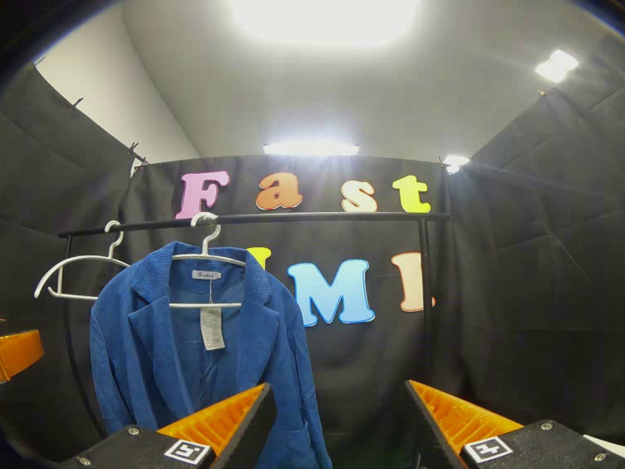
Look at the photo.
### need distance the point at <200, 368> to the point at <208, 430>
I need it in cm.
41.5 cm.

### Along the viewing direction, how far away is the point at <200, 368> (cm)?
41.4 cm.

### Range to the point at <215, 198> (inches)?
50.2 in.

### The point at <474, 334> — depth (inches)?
34.1 in.

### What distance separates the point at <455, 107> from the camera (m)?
2.170 m.

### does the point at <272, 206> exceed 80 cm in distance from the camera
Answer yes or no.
Yes.

